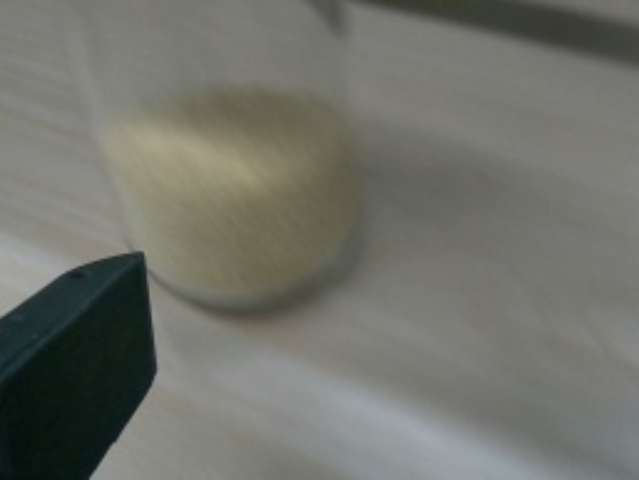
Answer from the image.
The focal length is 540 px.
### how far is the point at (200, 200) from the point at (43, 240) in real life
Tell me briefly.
Between the point at (43, 240) and the point at (200, 200), the distance is 8.4 cm.

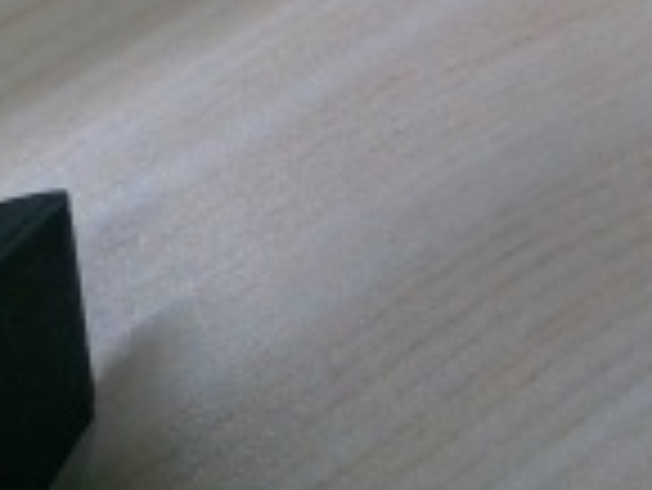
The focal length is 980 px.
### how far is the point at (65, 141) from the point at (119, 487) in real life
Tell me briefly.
Between the point at (119, 487) and the point at (65, 141), the distance is 5.3 cm.

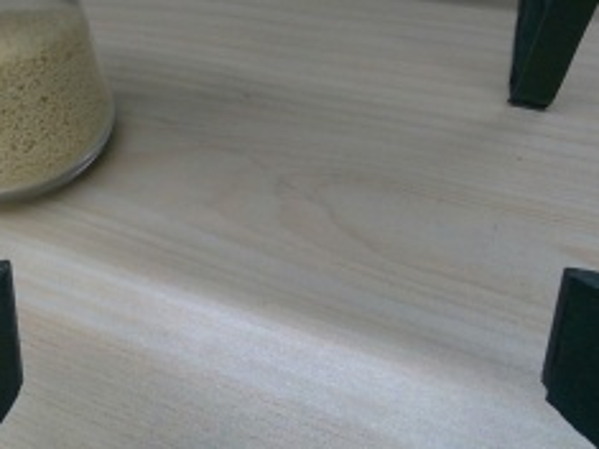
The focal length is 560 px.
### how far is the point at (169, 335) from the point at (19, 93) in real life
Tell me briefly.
Between the point at (19, 93) and the point at (169, 335), the distance is 8.6 cm.

